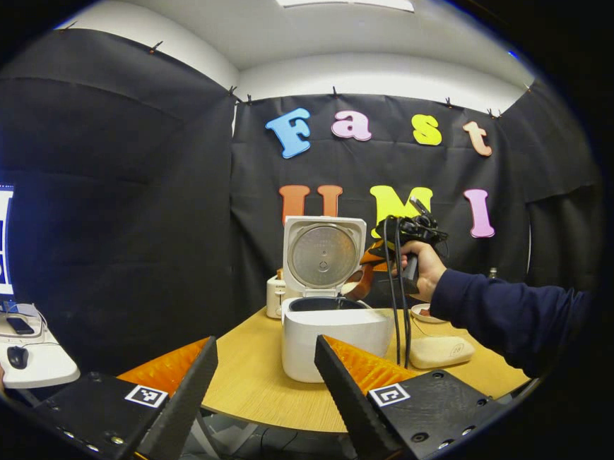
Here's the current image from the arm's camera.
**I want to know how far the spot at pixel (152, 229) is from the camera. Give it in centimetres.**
73.7

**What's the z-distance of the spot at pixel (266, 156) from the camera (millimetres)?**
1209

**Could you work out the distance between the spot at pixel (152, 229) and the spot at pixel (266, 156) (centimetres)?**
76.5

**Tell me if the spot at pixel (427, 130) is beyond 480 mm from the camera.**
yes

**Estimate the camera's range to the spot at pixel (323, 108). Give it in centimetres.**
121.6

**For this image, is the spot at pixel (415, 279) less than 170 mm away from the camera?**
no

